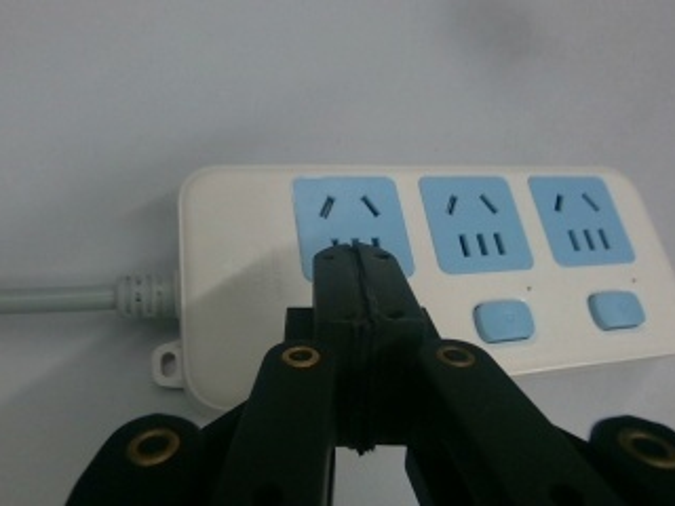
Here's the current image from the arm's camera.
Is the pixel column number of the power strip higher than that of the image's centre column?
Yes.
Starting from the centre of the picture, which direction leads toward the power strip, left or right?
Right.
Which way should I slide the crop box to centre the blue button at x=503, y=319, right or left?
Right.
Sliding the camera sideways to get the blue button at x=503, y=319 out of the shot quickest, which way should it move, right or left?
Left.
